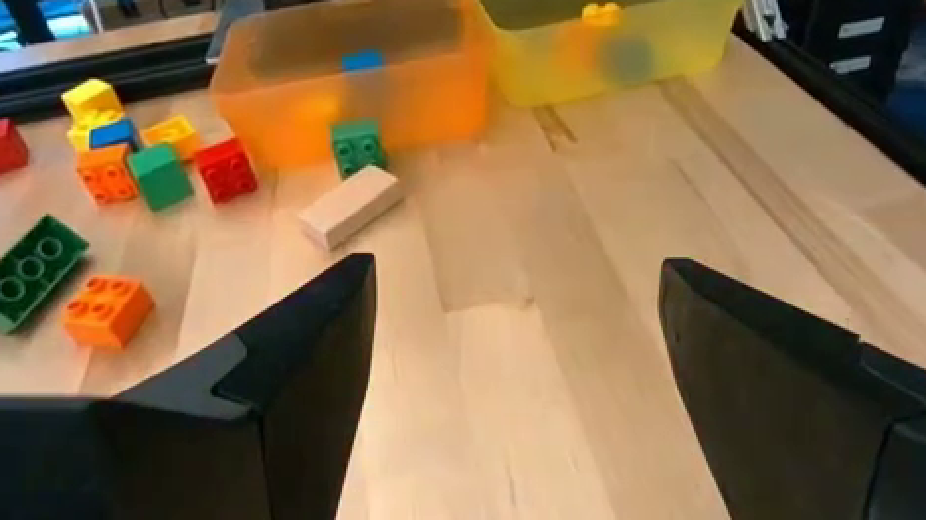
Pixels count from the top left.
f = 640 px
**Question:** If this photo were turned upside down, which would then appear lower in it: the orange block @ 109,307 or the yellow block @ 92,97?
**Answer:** the yellow block

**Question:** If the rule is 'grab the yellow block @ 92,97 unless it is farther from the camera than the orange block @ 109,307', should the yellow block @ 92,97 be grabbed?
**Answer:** no

